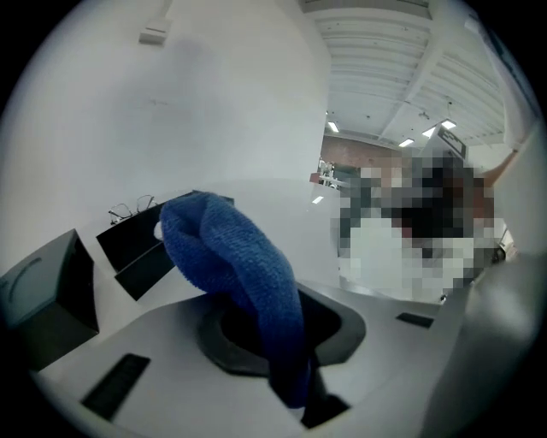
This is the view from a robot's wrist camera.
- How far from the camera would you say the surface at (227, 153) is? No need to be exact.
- approximately 542 mm
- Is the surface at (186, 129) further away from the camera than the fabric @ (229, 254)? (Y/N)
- Y
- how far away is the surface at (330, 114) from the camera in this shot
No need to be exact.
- approximately 3146 mm
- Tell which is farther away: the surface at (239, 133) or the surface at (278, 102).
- the surface at (278, 102)
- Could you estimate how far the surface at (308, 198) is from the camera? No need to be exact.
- approximately 493 mm
